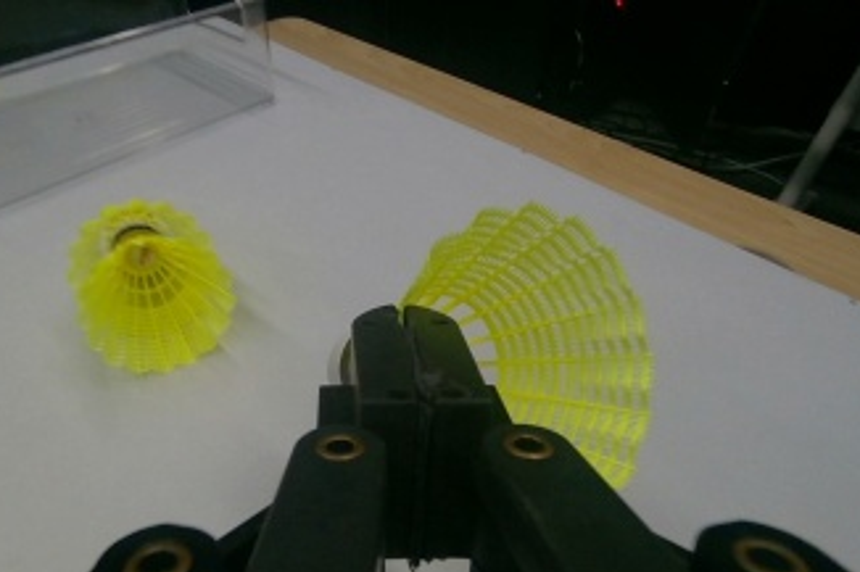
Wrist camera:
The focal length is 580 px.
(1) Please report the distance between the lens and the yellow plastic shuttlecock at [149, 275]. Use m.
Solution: ~0.272 meters.
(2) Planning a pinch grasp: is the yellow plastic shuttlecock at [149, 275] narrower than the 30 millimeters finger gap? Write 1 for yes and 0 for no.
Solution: 0
